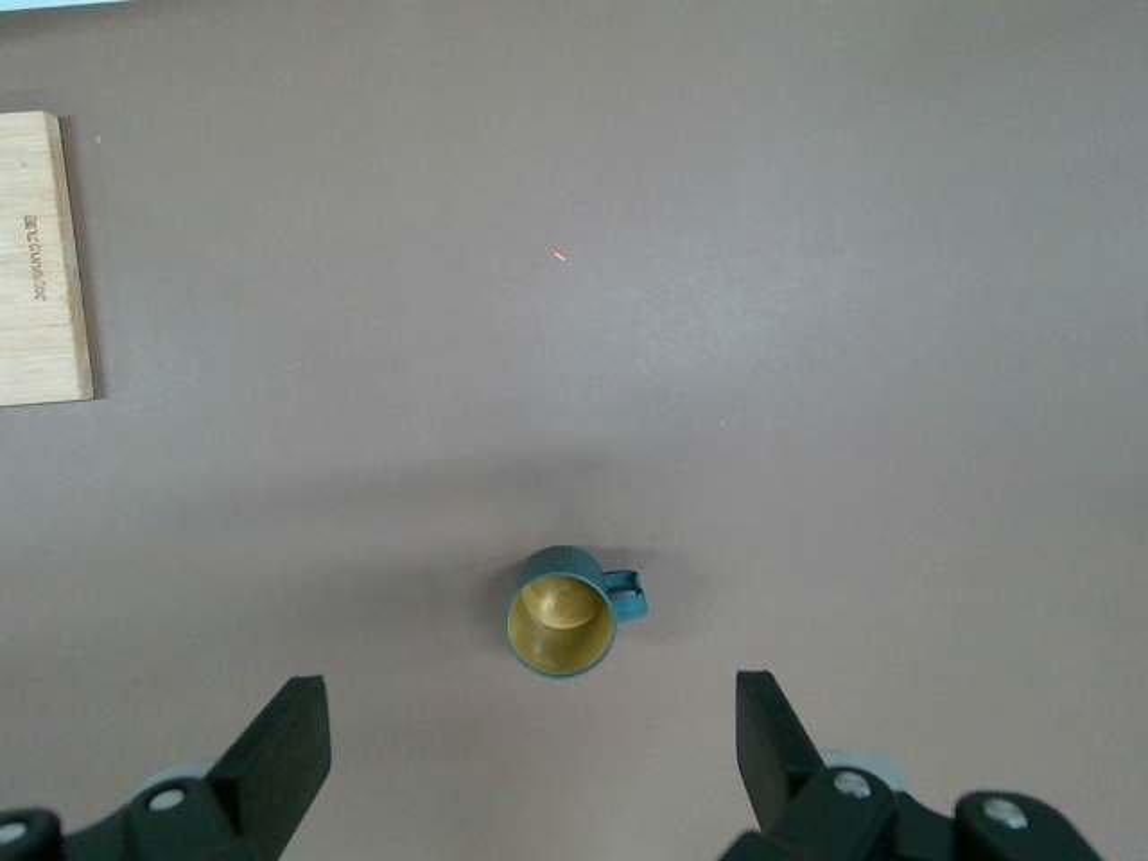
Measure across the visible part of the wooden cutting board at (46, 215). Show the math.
Real size ≈ 23.7 cm
Edge pixels: (46, 115), (46, 400)
Apparent size = 400 - 115 = 285 px
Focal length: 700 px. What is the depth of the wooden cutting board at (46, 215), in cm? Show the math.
Distance from the camera = focal length × real size / apparent size = 700 × 23.7 / 285 = 58.2 cm
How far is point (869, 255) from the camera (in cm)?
57.4
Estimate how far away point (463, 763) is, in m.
0.617
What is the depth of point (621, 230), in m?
0.578
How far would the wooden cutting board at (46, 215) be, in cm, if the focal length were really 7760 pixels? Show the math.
Distance from the camera = focal length × real size / apparent size = 7760 × 23.7 / 285 = 645.3 cm
